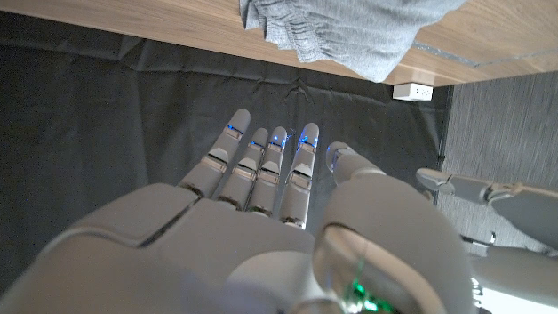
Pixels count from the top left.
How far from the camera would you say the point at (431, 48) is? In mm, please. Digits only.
431

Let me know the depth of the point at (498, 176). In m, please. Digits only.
1.425

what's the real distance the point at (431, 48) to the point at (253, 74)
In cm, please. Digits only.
41.0

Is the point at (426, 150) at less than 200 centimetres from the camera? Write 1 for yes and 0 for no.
1

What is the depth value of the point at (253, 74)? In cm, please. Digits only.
54.3

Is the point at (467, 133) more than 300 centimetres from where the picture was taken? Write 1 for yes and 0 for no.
0

